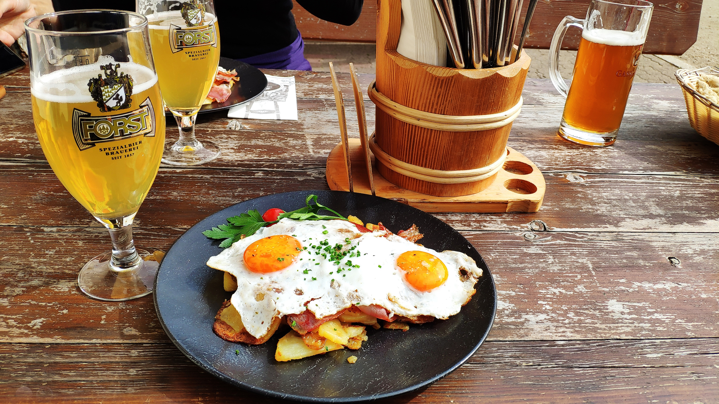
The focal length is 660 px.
Operator: How wide does the hand have to open to take the stemmed beer glass at (x=101, y=131)? (Unit: cm)
Robot: 9.4 centimetres
Operator: What is the Euclidean distance between the fried egg at (x=341, y=272) and the stemmed beer glass at (x=101, y=131)? (Unit: cm)
Robot: 20.9 centimetres
Operator: If you measured the stemmed beer glass at (x=101, y=131) with a tape, what would you get along its longest side? (Unit: cm)
Robot: 22.1 centimetres
Operator: The fried egg at (x=341, y=272): how long? (Unit: cm)
Robot: 21.5 centimetres
Operator: Tell me how long the black ceramic plate at (x=332, y=369) is, end to end. (Unit: cm)
Robot: 24.1 centimetres
